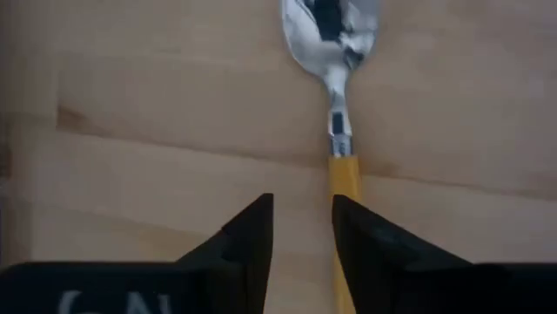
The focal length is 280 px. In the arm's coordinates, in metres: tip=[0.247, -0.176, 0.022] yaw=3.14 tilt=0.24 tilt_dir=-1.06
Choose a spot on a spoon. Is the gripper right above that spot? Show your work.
Spoon: at (338, 97)
Where the gripper would land: (309, 187)
Gap right in the image ≈ 0.014 m
Gap up in the image ≈ 0.045 m
Image right, in the arm's axes = (cos(yaw), sin(yaw)) = (cos(3.14), sin(3.14)) = (-1.000, 0.002)
Image up, in the arm's axes = (-sin(yaw), cos(yaw)) = (-0.002, -1.000)
Move = gap right × image right + gap up × image up = 0.014 × (-1.000, 0.002) + 0.045 × (-0.002, -1.000) = (-0.014, -0.045) m
New position = tip + move = (0.247, -0.176) + (-0.014, -0.045) = (0.233, -0.221) m
Length of the move = √((-0.014)² + (-0.045)²) = 0.047 m
Lined up (within 0.02 m)? 0.047 ≥ 0.02, so no
